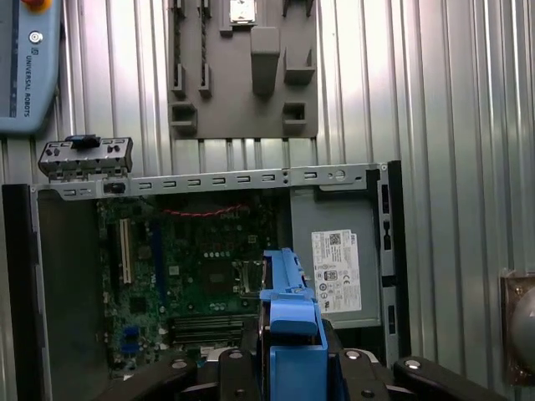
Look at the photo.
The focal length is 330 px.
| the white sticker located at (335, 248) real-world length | 8 cm |
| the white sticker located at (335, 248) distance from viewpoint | 31 cm |
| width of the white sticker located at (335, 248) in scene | 4 cm |
